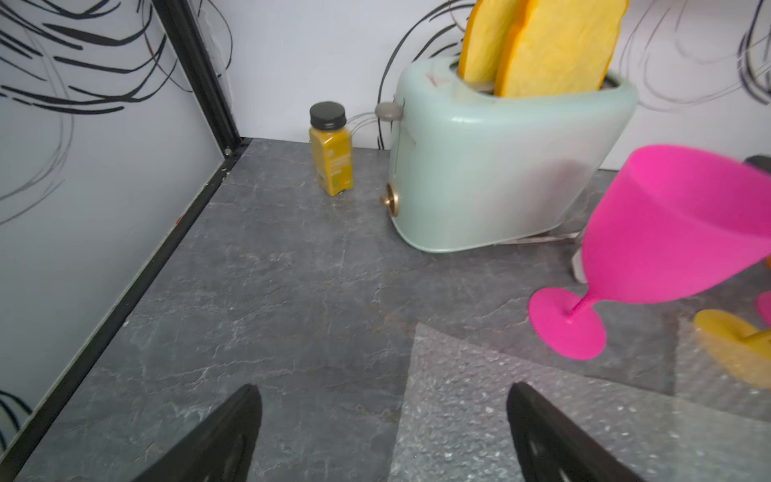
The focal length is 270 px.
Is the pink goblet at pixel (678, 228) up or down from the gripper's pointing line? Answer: up
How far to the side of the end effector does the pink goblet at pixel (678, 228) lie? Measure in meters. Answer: 0.171 m right
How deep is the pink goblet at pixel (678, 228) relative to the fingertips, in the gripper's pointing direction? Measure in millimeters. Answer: about 79 mm
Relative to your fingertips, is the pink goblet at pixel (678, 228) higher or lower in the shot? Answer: higher
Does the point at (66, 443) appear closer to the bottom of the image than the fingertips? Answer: yes
